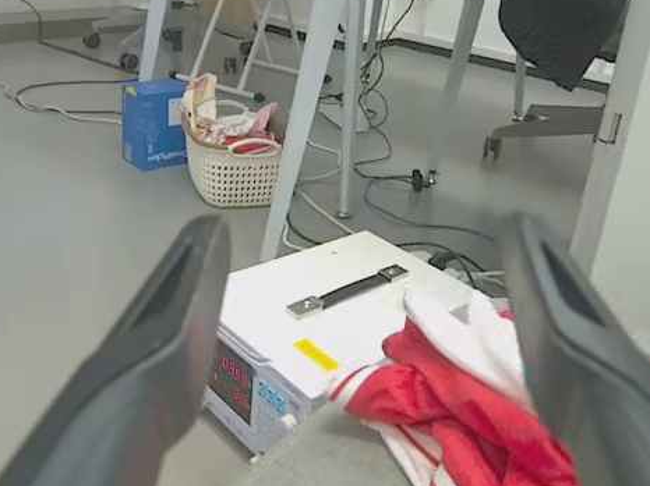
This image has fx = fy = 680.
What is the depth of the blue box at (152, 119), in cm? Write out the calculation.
Physical size ≈ 20.9 cm
Edge pixels: (152, 81), (154, 168)
Size in pixels = sqrt((154 - 152)^2 + (168 - 81)^2) = 87 px
Depth = focal length * physical size / size in pixels = 680 * 20.9 / 87 = 163.4 cm
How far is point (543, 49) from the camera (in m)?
1.704
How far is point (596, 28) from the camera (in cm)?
159.7
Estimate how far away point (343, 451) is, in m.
0.379
